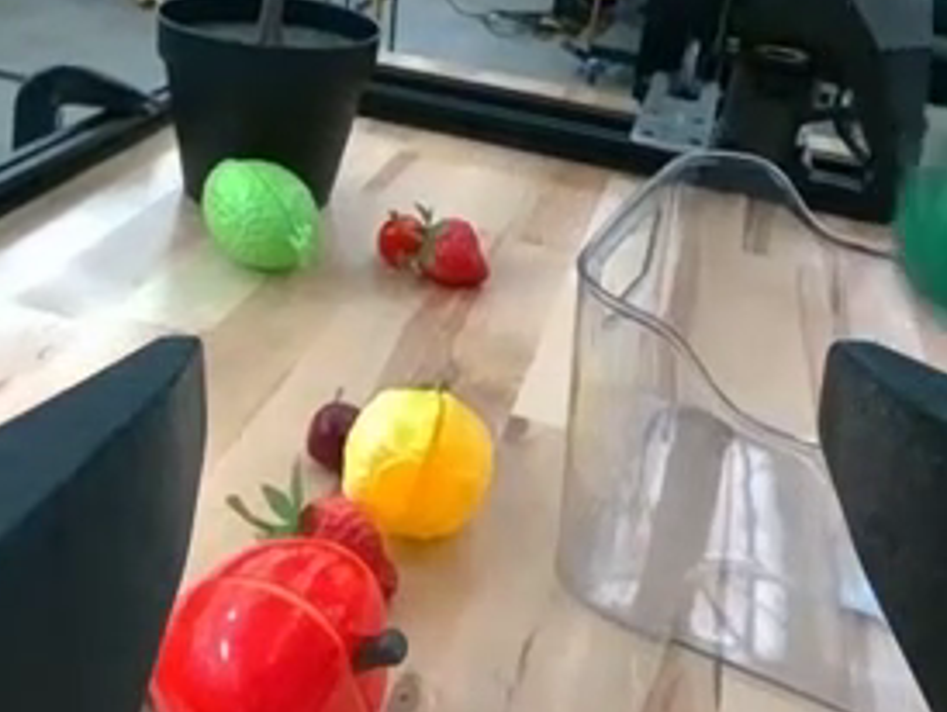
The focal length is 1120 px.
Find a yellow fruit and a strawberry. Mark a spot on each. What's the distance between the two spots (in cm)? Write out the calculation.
Yellow fruit: at (419, 440), depth ≈ 36.5 cm
Strawberry: at (326, 520), depth ≈ 32.3 cm
Difference in the image plane ≈ 3.0 cm
Depth difference = 36.5 − 32.3 = 4.2 cm
Straight-line distance = √(difference in the image plane² + depth difference²) = √(3.0² + 4.2²) = 5.2 cm
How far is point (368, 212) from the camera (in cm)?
61.4
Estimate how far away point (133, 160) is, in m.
0.637
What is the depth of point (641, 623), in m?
0.337
